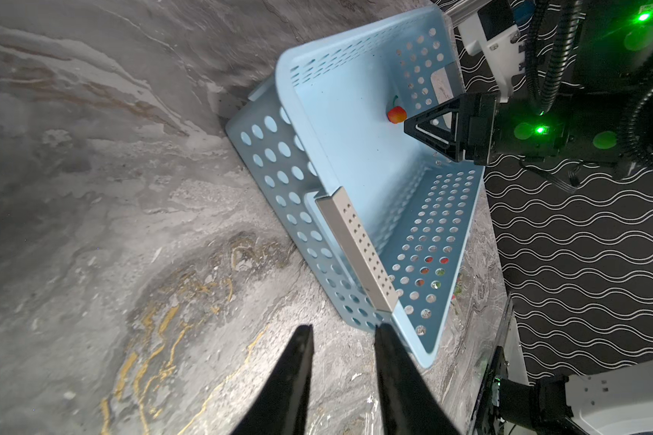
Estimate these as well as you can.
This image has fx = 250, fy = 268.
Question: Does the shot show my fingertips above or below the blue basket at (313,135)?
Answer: below

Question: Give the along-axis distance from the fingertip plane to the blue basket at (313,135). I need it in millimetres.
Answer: 62 millimetres

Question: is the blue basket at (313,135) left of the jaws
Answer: yes

